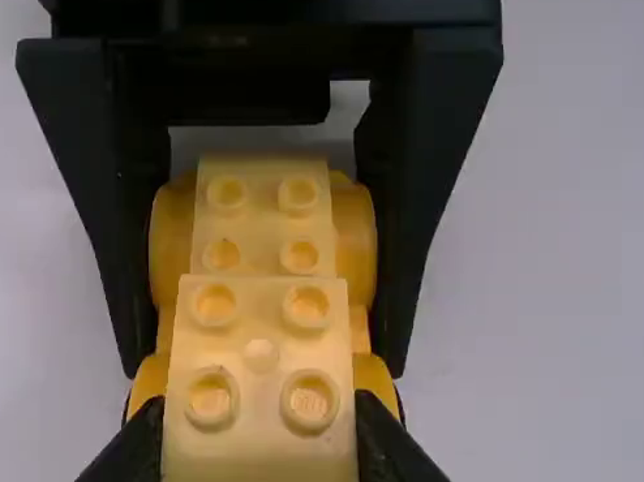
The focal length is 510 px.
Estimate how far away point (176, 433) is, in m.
0.082
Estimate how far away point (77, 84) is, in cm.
10.1
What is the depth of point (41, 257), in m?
0.157
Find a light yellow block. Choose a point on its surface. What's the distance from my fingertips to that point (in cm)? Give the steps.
Where the fingertips would meet: pixel (260, 421), depth ≈ 9.5 cm
Light yellow block: pixel (260, 437), depth ≈ 8.1 cm
Forward = object depth - fingertip depth = 8.1 - 9.5 = -1.4 cm
Right of the fingertips ≈ 0.0 cm
Down from the fingertips ≈ -0.3 cm
Total distance = √(forward² + right² + down²) = √((-1.4)² + 0.0² + (-0.3)²) = 1.4 cm
